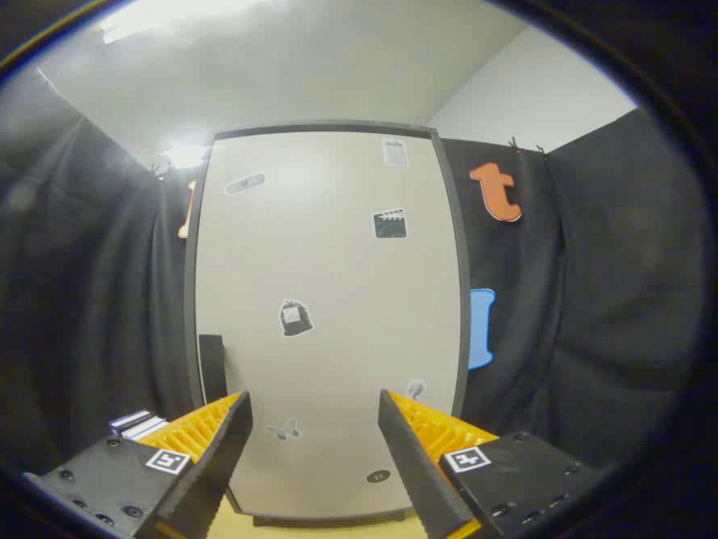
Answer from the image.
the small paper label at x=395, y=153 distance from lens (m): 0.350
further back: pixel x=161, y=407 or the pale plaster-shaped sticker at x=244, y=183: pixel x=161, y=407
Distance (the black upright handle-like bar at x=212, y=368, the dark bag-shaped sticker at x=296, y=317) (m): 0.122
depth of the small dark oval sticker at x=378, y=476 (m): 0.266
